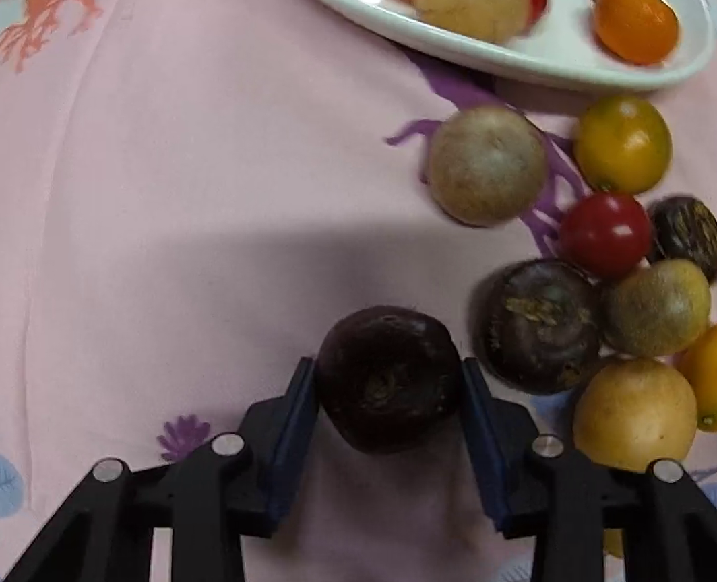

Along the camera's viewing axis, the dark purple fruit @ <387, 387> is 10.7 cm out.
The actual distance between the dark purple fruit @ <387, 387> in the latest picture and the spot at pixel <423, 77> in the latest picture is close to 11.1 cm.
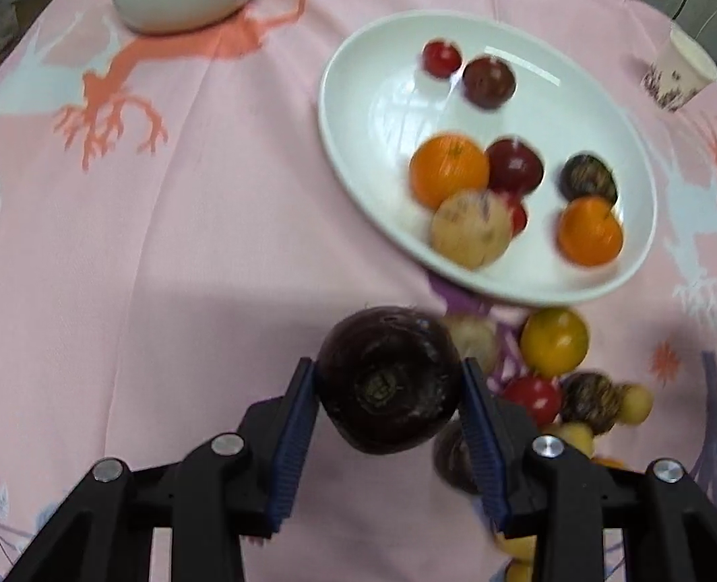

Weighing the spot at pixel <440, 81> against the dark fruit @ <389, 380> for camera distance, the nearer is the dark fruit @ <389, 380>.
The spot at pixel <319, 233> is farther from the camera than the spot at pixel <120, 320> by 3.7 cm.
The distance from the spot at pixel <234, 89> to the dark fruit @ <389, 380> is 24.3 cm.
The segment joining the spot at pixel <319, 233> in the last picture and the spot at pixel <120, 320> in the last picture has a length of 12.3 cm.
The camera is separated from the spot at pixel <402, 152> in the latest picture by 25.6 cm.
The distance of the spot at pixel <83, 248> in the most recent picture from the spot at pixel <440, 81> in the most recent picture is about 27.6 cm.
